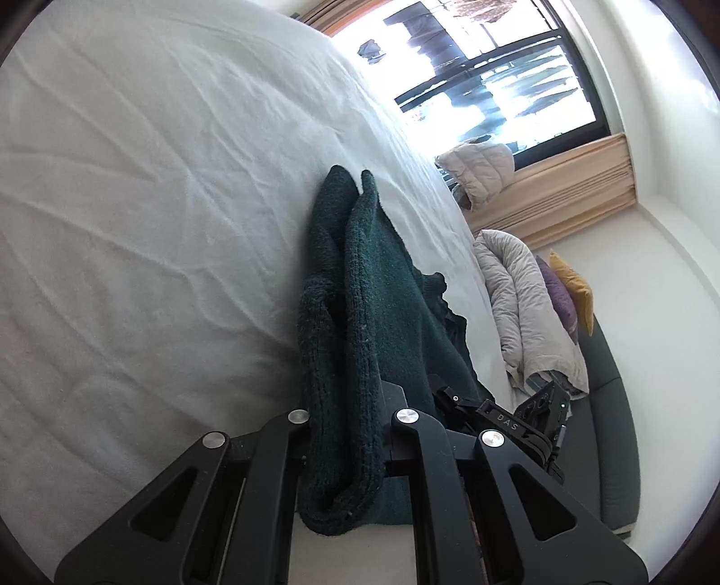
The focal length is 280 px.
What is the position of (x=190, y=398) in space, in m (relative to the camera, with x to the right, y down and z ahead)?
(-0.058, 0.039, 0.082)

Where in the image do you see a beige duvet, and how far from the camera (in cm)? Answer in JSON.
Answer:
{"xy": [522, 306], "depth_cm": 105.7}

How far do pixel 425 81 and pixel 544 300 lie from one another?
198.4 centimetres

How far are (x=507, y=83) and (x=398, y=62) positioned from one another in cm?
143.6

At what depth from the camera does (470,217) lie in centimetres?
222.0

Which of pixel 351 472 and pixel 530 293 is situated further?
pixel 530 293

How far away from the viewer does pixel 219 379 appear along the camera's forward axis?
96 mm

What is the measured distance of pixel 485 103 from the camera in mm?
2174

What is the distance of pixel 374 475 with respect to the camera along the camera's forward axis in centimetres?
6.8

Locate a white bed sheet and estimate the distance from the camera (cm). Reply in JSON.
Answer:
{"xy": [158, 203], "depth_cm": 8.3}

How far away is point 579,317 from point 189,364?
1.649 m

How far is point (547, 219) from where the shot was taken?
82.63 inches

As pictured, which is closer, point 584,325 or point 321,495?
point 321,495

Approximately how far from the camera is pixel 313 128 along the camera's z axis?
0.215m

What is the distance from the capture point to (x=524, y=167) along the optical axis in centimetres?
199.4

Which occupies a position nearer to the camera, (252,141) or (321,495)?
(321,495)

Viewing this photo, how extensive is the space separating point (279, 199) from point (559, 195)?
2.709 metres

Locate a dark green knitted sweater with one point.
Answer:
(383,293)

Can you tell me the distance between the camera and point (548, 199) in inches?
77.27

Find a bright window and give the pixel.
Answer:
(495, 68)

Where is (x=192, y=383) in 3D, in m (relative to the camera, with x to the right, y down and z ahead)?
(-0.058, 0.034, 0.085)
